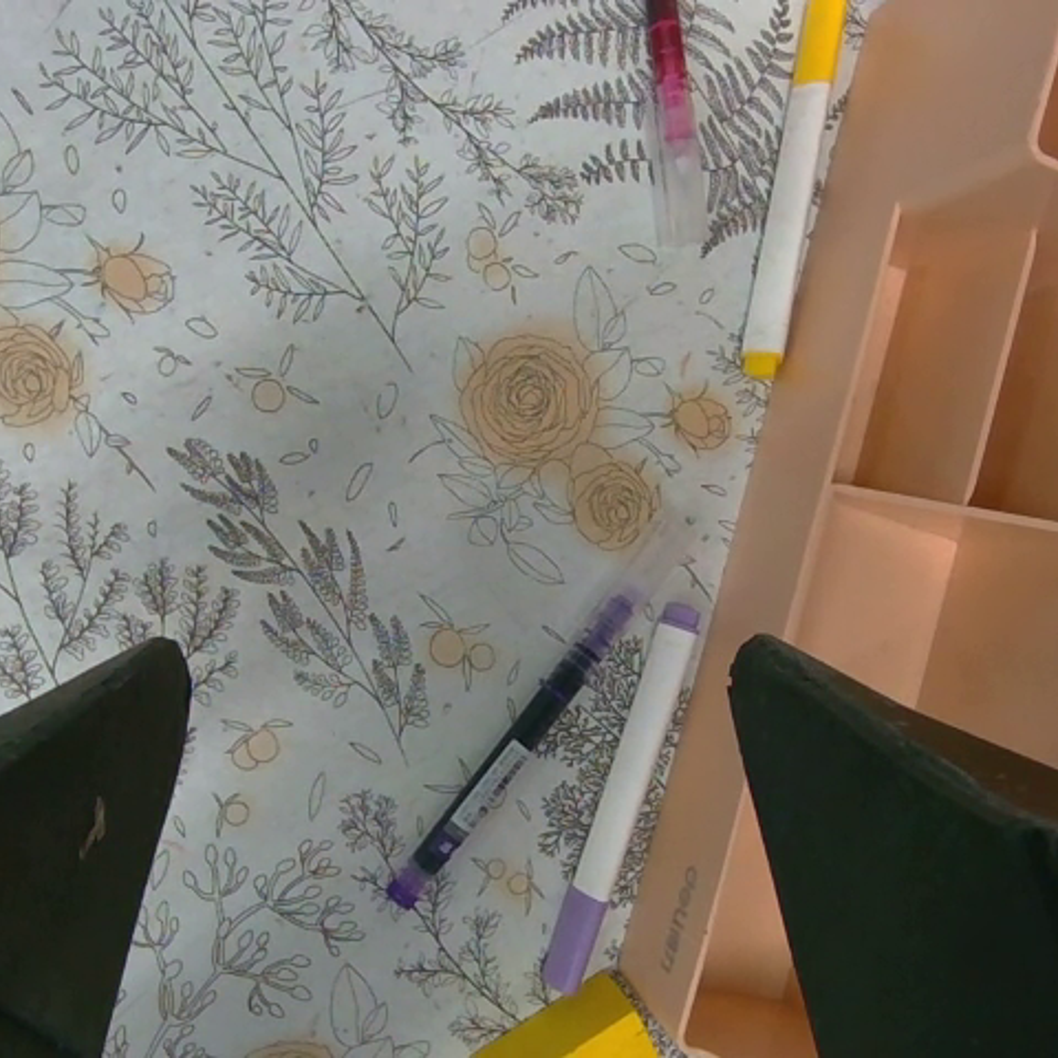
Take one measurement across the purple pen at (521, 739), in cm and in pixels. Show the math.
Physical size ≈ 13.7 cm
Endpoints: (397, 904), (675, 537)
Apparent size = √((675 − 397)² + (904 − 537)²) = 460 px
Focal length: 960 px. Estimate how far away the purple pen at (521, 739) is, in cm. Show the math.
Distance = focal length × physical size / apparent size = 960 × 13.7 / 460 = 28.6 cm
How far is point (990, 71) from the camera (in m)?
0.242
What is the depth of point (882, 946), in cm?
9.6
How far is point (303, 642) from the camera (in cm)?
27.3
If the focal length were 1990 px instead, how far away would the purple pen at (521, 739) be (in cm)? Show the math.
Distance = focal length × physical size / apparent size = 1990 × 13.7 / 460 = 59.3 cm
